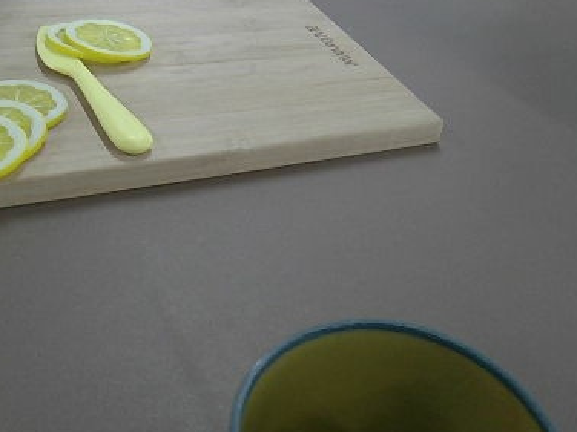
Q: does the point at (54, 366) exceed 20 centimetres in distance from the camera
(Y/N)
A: Y
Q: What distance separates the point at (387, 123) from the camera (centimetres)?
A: approx. 46.0 centimetres
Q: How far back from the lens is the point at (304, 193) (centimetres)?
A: approx. 41.4 centimetres
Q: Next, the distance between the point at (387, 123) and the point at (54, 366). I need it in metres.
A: approx. 0.262 metres
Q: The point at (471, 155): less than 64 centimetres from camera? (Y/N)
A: Y
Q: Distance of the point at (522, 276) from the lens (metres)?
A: approx. 0.378 metres
